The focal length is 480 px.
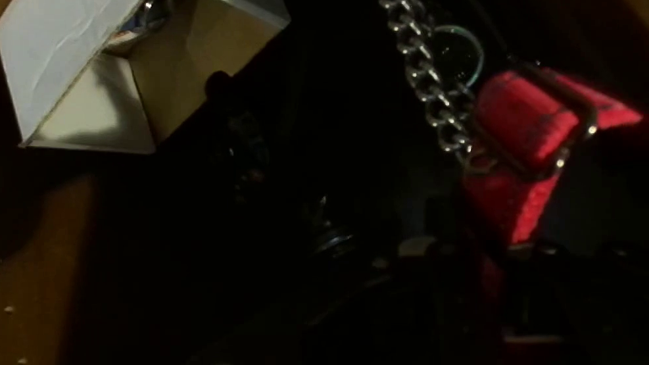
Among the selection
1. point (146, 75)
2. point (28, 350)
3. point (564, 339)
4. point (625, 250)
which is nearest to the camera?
point (564, 339)

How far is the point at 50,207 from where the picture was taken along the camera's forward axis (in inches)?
14.02

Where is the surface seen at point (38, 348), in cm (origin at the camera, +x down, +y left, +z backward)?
(10.0, 17.1, -30.8)

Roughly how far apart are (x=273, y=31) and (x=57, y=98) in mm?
120

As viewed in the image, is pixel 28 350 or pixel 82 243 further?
pixel 82 243

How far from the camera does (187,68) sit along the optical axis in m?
0.330

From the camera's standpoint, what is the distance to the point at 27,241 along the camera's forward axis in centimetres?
33.3

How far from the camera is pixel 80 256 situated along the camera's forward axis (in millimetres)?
355

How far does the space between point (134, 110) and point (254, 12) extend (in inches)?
5.35

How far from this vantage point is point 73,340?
0.325 metres

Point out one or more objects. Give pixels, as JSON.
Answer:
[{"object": "chain", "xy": [415, 53]}]

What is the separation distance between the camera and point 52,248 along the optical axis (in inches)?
13.51

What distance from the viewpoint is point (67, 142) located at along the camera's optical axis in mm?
296

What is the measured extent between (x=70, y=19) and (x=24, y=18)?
4.9 centimetres

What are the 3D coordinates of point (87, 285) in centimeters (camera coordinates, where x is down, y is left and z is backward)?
(7.1, 16.2, -34.8)

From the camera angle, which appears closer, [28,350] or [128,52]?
[28,350]

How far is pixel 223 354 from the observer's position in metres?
0.091

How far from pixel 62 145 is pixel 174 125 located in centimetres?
6.8
